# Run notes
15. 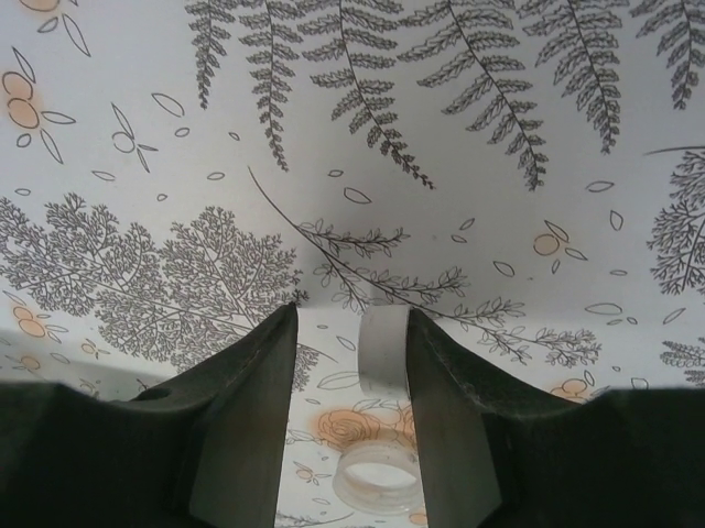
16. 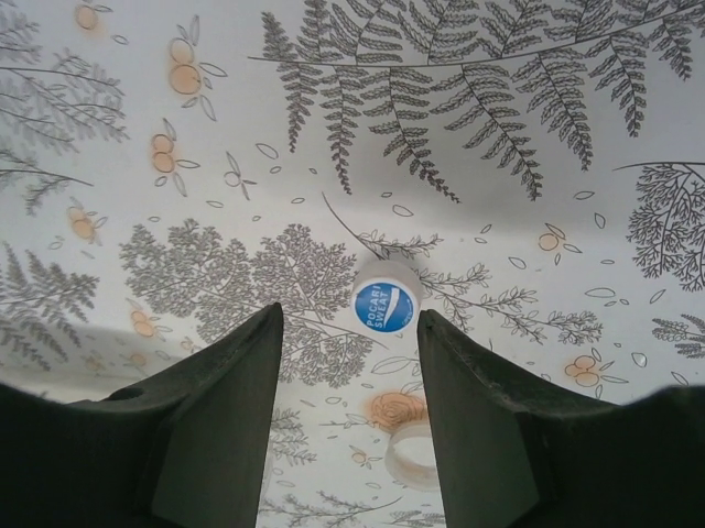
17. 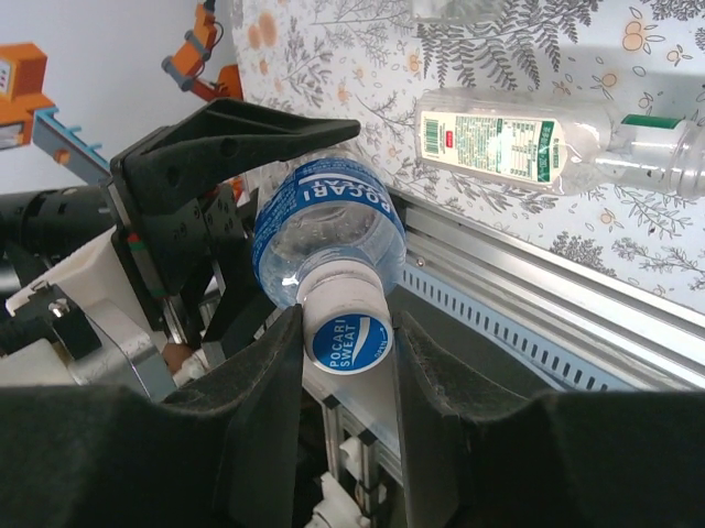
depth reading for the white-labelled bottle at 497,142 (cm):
29.2
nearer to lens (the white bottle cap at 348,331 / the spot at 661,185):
white bottle cap at 348,331
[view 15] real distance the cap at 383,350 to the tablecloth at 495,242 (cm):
4.8
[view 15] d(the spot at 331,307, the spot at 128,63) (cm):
9.6
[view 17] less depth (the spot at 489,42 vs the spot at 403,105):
spot at 489,42
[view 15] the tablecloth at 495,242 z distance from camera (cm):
13.2
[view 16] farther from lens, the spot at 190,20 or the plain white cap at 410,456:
plain white cap at 410,456
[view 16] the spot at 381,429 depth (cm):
23.2
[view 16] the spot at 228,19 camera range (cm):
15.5
